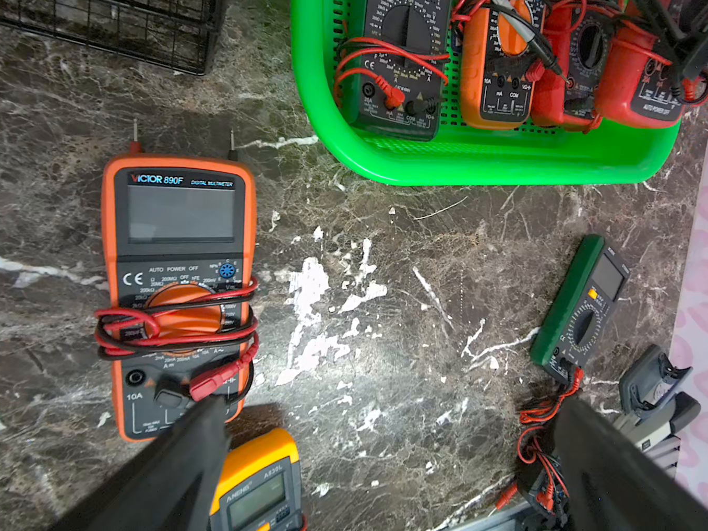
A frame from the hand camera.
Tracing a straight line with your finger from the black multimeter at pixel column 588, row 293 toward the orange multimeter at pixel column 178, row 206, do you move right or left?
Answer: Left.
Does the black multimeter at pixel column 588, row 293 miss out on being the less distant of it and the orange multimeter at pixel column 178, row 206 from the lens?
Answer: Yes.
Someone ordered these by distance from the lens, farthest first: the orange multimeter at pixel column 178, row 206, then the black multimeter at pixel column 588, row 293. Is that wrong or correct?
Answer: Wrong.
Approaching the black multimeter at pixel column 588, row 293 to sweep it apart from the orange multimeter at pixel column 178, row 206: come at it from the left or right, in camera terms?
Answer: Left.
